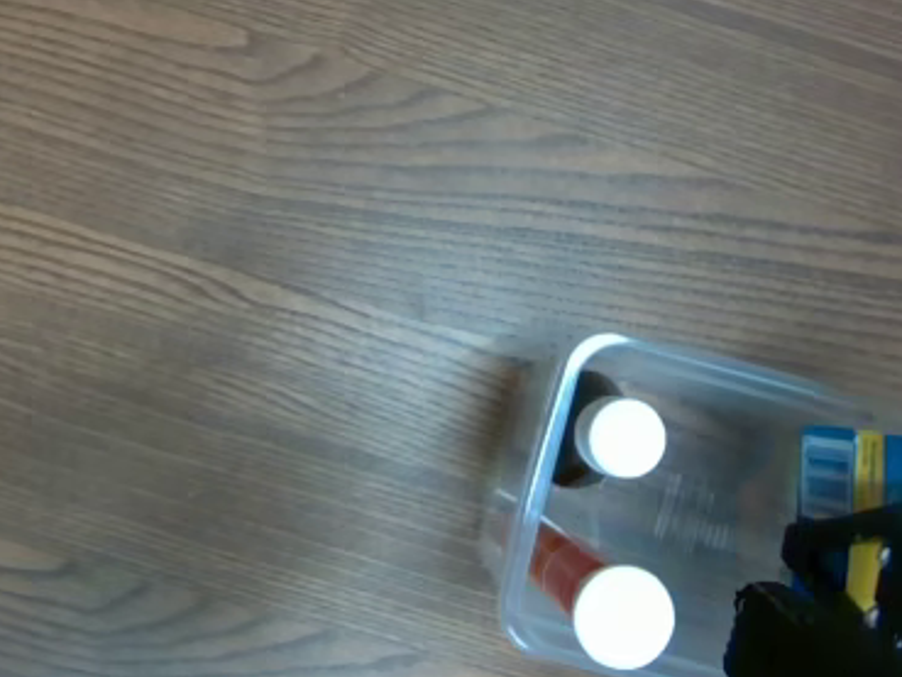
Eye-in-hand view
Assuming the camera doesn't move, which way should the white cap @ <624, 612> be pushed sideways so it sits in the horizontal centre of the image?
left

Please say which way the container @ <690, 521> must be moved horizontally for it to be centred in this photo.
left

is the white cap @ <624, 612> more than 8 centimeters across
no

